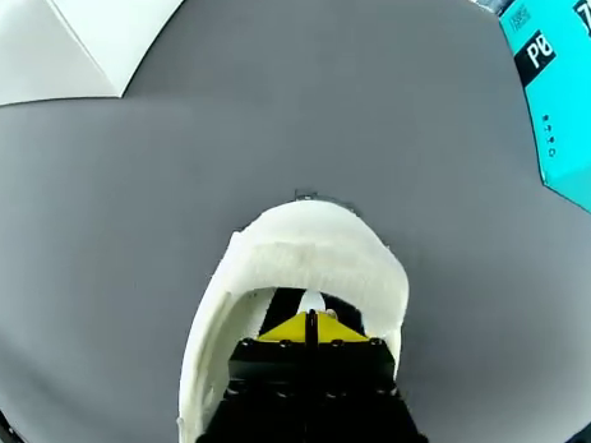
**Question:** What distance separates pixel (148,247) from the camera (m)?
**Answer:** Approx. 0.162 meters.

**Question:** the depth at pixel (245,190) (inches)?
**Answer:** Approx. 6.7 inches.

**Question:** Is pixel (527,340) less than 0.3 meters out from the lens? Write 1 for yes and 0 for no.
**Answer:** 1

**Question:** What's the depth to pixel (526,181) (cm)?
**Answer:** Approx. 18.7 centimeters.

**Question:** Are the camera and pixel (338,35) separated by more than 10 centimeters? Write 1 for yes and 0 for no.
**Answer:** 1

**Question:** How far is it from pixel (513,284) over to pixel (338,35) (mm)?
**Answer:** Approx. 271 millimeters.

